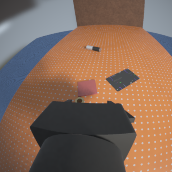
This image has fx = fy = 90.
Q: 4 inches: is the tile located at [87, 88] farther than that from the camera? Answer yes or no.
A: yes
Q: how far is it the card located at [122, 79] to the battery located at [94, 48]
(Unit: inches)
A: roughly 7.5 inches
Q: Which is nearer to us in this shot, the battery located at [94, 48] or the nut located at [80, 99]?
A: the nut
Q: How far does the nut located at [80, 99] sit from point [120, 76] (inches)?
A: roughly 5.1 inches
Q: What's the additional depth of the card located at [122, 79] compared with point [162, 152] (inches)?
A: roughly 5.4 inches
